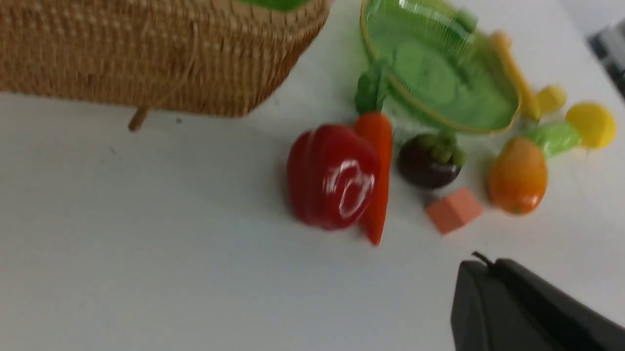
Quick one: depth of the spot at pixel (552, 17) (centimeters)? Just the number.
102.8
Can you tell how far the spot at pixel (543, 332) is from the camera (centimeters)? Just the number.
8.2
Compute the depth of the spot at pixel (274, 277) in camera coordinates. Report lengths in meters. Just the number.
0.360
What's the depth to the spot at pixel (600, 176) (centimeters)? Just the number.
76.3
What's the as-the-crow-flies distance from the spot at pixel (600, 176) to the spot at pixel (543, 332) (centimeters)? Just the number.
81.5
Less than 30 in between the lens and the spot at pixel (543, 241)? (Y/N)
Y
